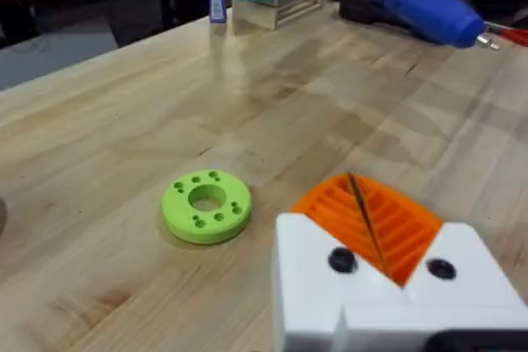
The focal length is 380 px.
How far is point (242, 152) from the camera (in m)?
0.466
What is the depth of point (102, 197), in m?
0.401
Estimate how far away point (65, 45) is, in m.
1.469
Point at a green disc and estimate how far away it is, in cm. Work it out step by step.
Position in the image: (206, 198)
Endpoints: (162, 207), (250, 207)
Apparent size = 250 - 162 = 88 px
Physical size ≈ 8.6 cm
Depth = focal length · physical size / apparent size = 380 · 8.6 / 88 = 37.1 cm
